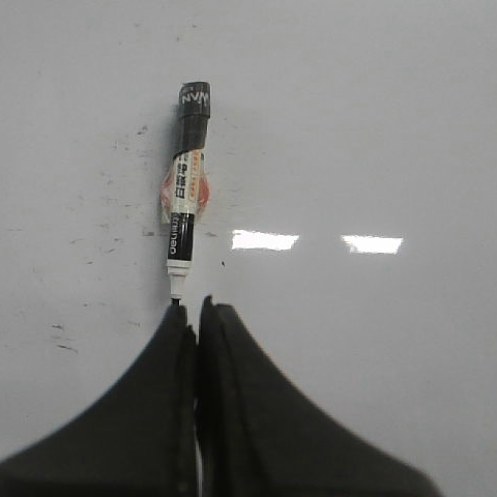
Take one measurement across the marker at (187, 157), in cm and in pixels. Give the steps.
Physical span ≈ 12.2 cm
Edge pixels: (184, 280), (190, 83)
Span in pixels = √((190 - 184)² + (280 - 83)²) = 197 px
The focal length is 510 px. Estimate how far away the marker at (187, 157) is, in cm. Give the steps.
Depth = focal length × physical span / span in pixels = 510 × 12.2 / 197 = 31.6 cm
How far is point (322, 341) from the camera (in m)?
0.332
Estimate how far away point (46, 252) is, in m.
0.326
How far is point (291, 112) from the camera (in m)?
0.340
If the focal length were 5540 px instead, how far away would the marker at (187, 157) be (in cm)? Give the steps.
Depth = focal length × physical span / span in pixels = 5540 × 12.2 / 197 = 343.1 cm
